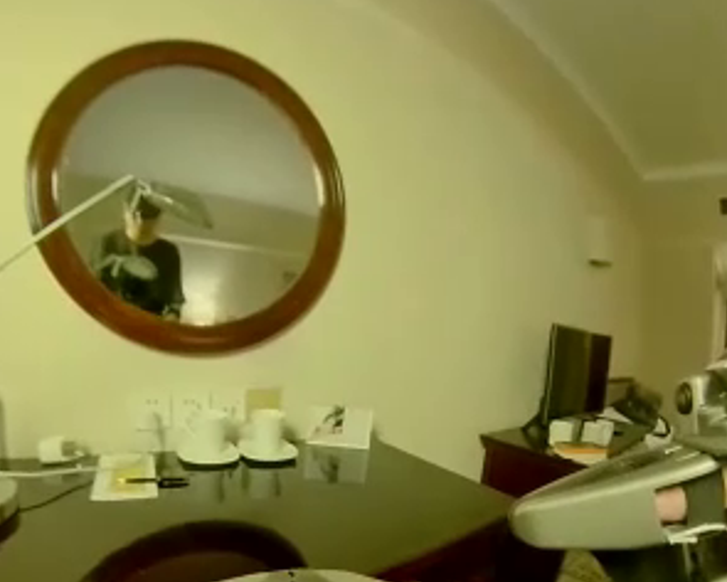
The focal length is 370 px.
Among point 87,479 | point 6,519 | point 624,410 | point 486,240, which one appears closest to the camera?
point 6,519

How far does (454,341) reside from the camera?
1399 millimetres

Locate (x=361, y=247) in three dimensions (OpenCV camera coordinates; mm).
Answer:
(-6, -130, 1151)

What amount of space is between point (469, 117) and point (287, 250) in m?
1.056

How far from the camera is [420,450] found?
125.6cm

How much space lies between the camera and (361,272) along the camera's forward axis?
1.142 meters

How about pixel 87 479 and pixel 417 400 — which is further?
pixel 417 400

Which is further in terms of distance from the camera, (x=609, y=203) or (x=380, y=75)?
(x=609, y=203)

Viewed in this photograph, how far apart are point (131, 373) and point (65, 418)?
0.181m

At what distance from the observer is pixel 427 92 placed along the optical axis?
1.411m

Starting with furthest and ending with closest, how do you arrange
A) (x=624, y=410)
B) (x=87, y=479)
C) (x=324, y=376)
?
(x=624, y=410) → (x=324, y=376) → (x=87, y=479)

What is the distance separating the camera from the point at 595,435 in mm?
1345

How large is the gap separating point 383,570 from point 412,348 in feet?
2.849

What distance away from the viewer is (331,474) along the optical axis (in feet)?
2.421

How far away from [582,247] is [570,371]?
0.945 meters

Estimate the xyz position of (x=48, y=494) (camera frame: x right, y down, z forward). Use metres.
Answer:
(-0.529, 0.324, 0.425)

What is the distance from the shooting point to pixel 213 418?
2.403ft

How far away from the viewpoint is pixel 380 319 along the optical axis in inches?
46.42

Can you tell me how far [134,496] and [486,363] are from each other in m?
1.369

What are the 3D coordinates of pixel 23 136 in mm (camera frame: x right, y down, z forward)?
(-698, -385, 610)

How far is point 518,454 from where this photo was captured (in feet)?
4.404

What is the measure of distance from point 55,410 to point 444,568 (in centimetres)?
83.8

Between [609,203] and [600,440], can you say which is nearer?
[600,440]
